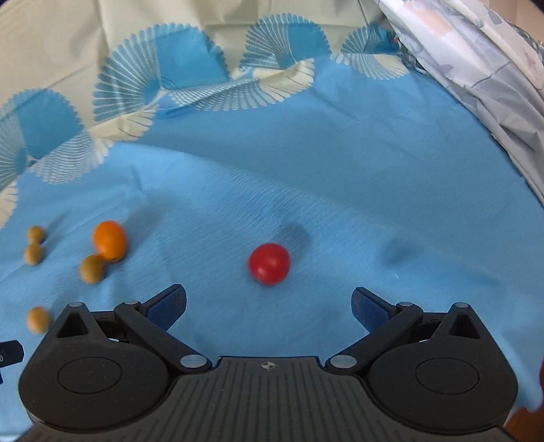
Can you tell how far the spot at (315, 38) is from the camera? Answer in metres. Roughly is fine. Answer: 0.46
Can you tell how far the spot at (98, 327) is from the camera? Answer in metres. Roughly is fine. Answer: 0.07
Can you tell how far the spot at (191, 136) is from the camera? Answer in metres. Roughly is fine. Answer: 0.32
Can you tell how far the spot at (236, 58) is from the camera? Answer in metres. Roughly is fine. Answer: 0.39
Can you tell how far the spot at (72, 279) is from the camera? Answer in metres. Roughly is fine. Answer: 0.20
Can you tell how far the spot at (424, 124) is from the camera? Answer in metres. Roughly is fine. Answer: 0.32
